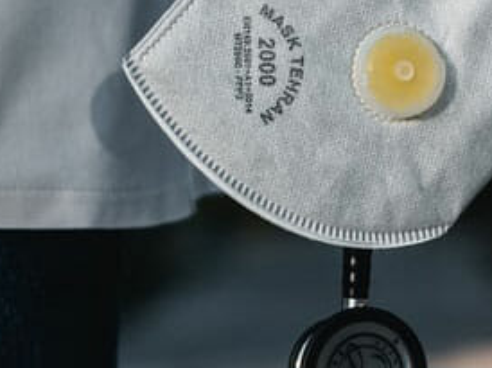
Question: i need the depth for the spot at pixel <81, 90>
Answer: From the viewpoint of this photo, the spot at pixel <81, 90> is 0.973 meters away.

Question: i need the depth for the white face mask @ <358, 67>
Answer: From the viewpoint of this photo, the white face mask @ <358, 67> is 0.822 meters away.

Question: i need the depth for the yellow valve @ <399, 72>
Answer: From the viewpoint of this photo, the yellow valve @ <399, 72> is 0.822 meters away.

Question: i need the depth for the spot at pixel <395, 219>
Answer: From the viewpoint of this photo, the spot at pixel <395, 219> is 0.842 meters away.

